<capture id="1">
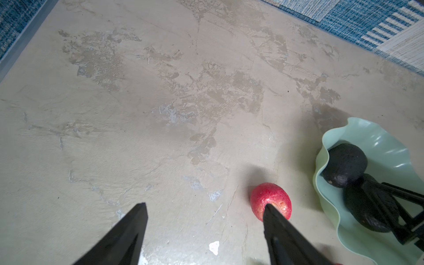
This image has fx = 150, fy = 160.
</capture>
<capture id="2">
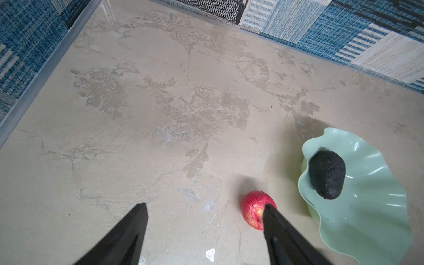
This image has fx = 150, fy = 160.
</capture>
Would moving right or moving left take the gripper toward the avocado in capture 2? right
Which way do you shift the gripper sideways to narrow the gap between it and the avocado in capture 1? right
